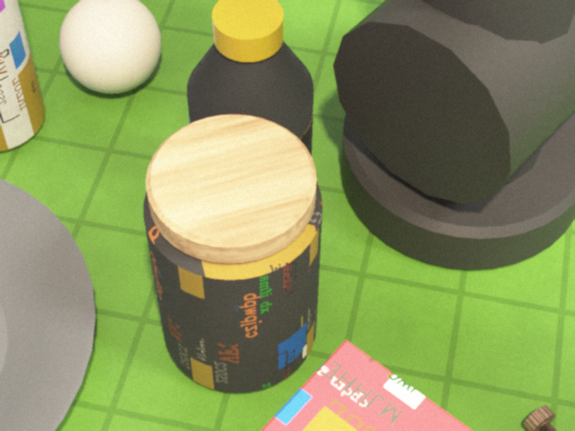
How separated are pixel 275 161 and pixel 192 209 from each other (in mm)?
41

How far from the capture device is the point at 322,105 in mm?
625

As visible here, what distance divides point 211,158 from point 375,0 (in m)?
0.274

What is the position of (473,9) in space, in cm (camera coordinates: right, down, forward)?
(7.8, -8.6, 45.5)

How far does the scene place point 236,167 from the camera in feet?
1.443

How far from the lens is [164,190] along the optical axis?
0.432m

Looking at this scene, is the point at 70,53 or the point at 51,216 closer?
the point at 51,216

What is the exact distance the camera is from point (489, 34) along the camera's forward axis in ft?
1.515

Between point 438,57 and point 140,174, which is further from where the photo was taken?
point 140,174

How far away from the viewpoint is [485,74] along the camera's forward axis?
1.490 feet

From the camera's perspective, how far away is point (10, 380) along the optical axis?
511 mm

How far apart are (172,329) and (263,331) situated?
0.046m

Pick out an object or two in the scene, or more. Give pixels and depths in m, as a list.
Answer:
- jar (234, 250): 0.420 m

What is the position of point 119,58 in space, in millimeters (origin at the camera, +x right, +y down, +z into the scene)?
(-91, -85, 590)

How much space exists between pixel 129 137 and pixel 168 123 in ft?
0.077

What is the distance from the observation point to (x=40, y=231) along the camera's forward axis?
1.795 feet

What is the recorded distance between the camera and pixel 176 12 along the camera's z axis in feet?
2.200

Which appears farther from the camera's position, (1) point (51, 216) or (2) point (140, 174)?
(2) point (140, 174)
